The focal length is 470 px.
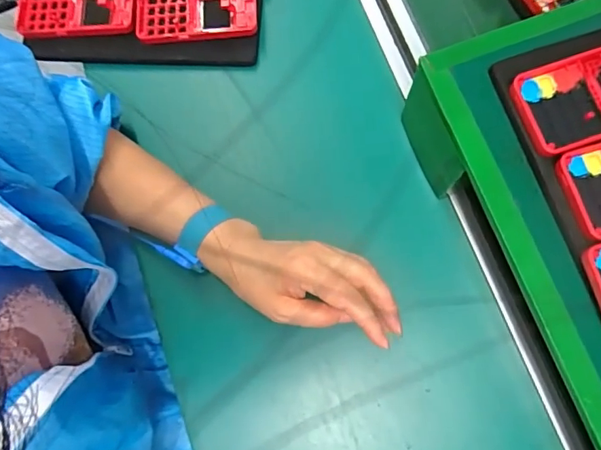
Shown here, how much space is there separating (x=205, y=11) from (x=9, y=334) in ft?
1.194

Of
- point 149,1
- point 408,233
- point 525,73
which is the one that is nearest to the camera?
point 525,73

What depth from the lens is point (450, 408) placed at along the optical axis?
0.406 metres

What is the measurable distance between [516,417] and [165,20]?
0.508 m

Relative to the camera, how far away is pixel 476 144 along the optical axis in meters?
0.341

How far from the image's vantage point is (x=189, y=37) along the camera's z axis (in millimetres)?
480

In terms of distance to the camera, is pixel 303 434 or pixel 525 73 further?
pixel 303 434

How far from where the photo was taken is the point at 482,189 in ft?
1.103

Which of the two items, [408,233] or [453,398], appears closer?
[453,398]

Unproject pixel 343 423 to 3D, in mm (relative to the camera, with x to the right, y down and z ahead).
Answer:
(37, 171, 406)

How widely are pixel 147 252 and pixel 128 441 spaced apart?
16.2 cm

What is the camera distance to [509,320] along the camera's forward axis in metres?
0.420

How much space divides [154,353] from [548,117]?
415 mm

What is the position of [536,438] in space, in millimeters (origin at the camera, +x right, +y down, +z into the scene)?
(200, 181, 402)

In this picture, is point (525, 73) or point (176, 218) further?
point (176, 218)

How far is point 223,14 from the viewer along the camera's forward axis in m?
0.486

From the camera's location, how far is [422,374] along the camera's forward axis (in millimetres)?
414

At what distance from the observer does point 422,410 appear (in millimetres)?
405

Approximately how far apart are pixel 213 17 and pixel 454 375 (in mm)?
424

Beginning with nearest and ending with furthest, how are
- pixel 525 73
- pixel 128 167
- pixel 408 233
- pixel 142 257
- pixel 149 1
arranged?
1. pixel 525 73
2. pixel 128 167
3. pixel 142 257
4. pixel 149 1
5. pixel 408 233

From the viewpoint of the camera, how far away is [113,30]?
48.1cm

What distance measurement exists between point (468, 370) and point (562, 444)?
0.095 metres

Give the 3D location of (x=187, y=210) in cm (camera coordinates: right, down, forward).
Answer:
(-9.8, -1.3, 40.4)
